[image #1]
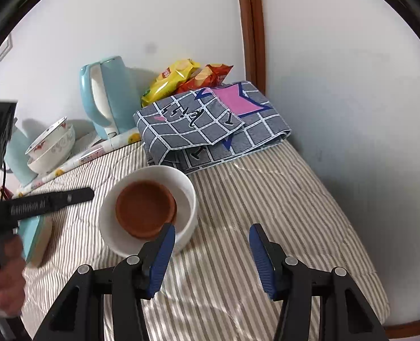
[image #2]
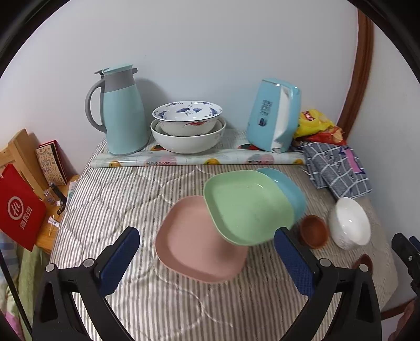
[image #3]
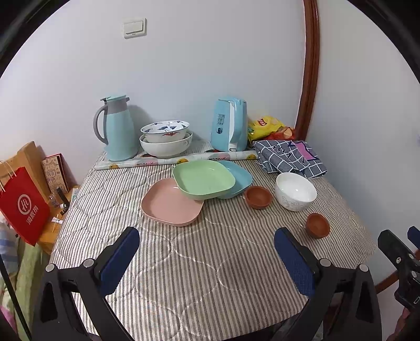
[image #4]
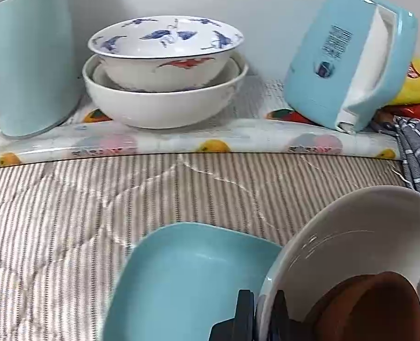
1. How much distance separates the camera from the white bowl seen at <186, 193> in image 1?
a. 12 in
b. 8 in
b
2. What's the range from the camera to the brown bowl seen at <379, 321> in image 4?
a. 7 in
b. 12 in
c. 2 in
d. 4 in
d
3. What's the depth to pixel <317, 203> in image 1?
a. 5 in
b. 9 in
b
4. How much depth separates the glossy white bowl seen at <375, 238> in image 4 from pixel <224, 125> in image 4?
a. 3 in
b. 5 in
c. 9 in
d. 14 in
c
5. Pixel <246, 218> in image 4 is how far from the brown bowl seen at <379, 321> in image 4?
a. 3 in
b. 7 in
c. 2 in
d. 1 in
b
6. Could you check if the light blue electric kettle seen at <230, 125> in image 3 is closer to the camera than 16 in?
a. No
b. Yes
a
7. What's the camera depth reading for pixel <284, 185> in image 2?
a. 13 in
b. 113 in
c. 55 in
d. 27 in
a
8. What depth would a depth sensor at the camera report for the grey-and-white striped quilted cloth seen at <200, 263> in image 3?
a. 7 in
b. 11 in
b
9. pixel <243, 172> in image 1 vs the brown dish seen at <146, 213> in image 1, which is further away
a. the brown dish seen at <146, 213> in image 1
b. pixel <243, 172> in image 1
b
